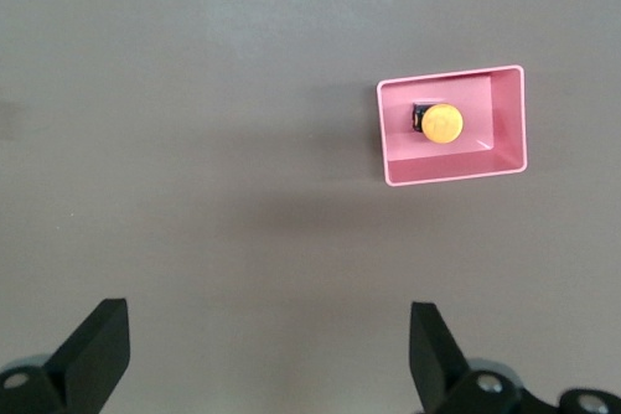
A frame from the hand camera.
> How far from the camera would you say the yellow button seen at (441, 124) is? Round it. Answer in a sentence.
Relative to the camera, the yellow button seen at (441, 124) sits at a depth of 46 cm.
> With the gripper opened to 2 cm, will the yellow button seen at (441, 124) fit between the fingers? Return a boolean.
false
